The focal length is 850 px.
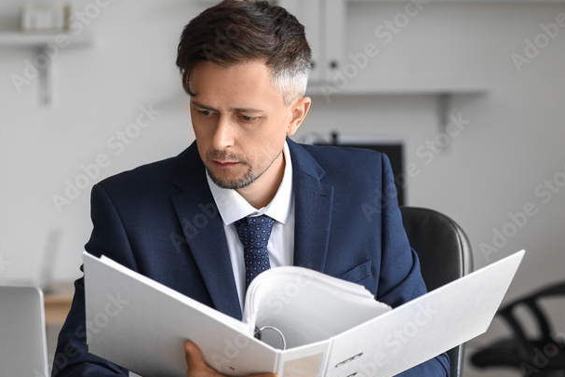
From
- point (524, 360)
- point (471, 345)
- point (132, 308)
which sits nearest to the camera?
point (132, 308)

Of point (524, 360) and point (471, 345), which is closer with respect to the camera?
point (524, 360)

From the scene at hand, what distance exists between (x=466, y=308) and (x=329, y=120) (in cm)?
240

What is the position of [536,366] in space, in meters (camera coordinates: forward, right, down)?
(2.89, 0.87, 0.61)

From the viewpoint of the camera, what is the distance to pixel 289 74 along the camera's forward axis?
1.45 m

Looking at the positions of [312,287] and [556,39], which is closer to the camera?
[312,287]

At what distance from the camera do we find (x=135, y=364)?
1147 millimetres

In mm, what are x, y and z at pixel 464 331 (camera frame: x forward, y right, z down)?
(1176, 252, 199)

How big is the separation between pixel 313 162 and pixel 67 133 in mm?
2103

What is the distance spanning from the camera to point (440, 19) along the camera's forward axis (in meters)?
3.47

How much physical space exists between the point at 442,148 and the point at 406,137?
0.51ft

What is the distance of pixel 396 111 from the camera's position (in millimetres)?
3481

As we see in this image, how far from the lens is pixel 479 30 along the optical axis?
3.47 m

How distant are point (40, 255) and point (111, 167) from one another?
1.51 ft

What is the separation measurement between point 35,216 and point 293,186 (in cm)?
219

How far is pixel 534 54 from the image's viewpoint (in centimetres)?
346

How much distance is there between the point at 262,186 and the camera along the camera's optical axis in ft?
5.06

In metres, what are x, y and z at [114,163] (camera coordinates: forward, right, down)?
(3.46, -0.68, -0.10)

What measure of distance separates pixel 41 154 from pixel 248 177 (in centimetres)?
226

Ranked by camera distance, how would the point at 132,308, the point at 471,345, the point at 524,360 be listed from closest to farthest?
the point at 132,308, the point at 524,360, the point at 471,345

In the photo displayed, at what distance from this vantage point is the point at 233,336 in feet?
3.13

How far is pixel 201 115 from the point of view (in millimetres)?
1404
